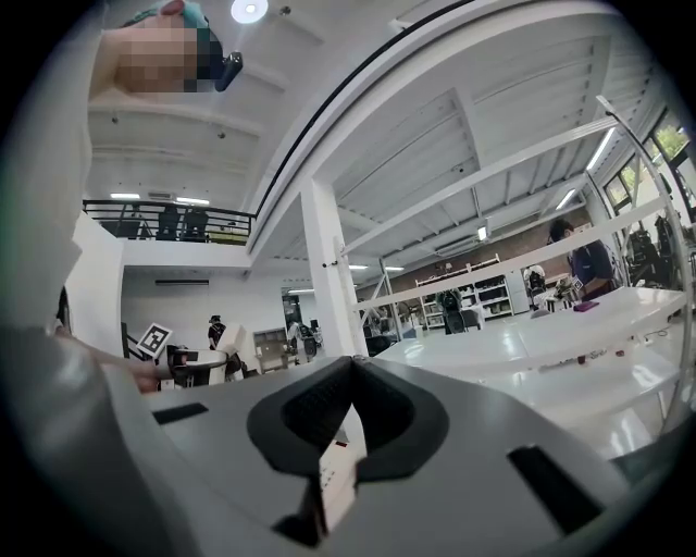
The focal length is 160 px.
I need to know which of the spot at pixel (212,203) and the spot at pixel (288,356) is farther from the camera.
the spot at pixel (212,203)

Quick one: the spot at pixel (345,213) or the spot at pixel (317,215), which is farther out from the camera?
the spot at pixel (345,213)

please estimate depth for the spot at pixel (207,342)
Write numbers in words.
two hundred eighty-eight centimetres

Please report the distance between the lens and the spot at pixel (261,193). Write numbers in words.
four hundred seventeen centimetres

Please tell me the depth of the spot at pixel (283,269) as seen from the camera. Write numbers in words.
four hundred twenty centimetres

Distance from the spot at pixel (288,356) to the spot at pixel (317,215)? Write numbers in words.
three hundred ninety-eight centimetres

